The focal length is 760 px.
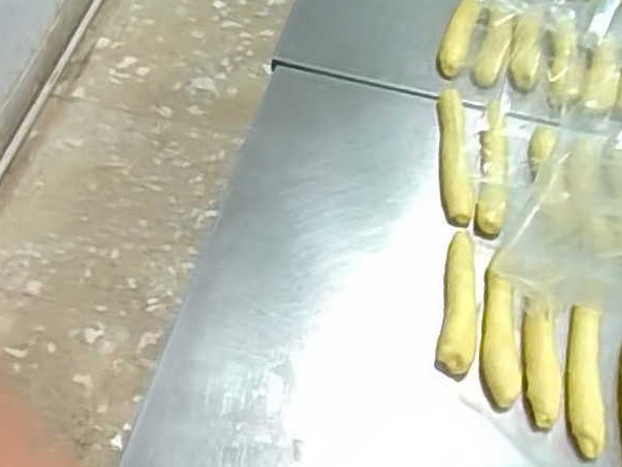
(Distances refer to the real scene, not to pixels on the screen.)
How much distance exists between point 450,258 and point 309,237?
0.116 metres

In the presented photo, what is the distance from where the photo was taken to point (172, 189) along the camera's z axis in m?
1.568

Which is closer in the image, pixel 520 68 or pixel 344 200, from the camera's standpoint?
pixel 344 200

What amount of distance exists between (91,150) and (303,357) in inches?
44.67

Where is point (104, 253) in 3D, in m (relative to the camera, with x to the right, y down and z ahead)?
(-0.396, 0.038, 1.460)

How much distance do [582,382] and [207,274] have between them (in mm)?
292

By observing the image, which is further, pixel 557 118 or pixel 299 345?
pixel 557 118

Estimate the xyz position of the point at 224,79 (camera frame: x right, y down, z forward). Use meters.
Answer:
(-0.197, -0.352, 1.733)

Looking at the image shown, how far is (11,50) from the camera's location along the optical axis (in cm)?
146.3

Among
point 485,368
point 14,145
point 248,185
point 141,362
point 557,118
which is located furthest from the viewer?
point 14,145

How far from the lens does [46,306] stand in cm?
139.8

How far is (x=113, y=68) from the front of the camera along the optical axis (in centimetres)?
173.5

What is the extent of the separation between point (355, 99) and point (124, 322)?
814 millimetres

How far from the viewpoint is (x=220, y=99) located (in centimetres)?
170.2

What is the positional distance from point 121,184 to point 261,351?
1064 mm

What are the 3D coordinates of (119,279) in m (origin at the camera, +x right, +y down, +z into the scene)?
(-0.361, 0.087, 1.431)

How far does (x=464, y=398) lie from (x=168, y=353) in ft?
0.728

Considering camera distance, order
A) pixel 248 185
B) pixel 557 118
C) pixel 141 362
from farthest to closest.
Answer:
pixel 141 362, pixel 557 118, pixel 248 185

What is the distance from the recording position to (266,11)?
6.101 feet

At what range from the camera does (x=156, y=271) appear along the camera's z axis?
1.446m

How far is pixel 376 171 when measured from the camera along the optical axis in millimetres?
679

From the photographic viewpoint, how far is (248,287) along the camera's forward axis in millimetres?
600
